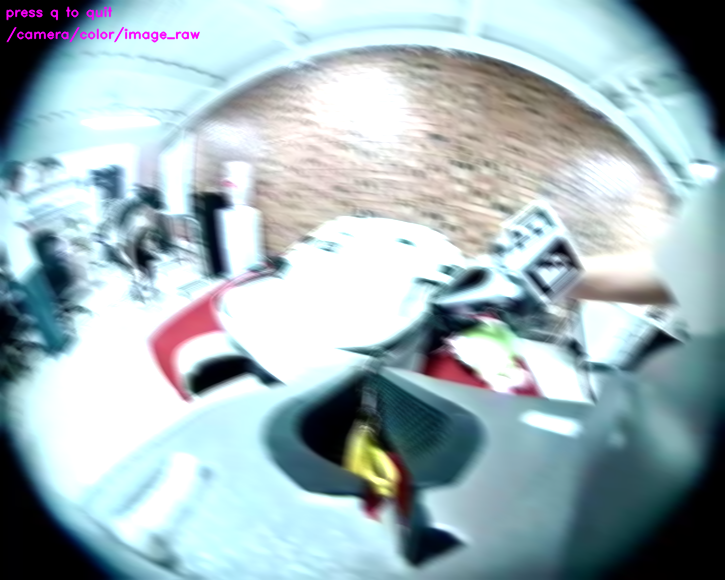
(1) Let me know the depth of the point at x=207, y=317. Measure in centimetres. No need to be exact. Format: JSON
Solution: {"answer_cm": 23}
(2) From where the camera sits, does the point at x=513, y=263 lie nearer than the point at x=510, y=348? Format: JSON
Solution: {"answer": true}
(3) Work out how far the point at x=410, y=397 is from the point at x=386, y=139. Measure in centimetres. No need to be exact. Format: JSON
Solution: {"answer_cm": 155}
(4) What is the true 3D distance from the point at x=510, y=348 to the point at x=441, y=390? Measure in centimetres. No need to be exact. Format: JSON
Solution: {"answer_cm": 22}
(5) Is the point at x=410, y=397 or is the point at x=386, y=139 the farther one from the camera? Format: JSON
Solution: {"answer": "point at x=386, y=139"}
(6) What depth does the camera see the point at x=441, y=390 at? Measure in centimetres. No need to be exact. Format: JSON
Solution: {"answer_cm": 7}
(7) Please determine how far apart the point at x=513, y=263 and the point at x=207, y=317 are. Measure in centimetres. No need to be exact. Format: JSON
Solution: {"answer_cm": 45}
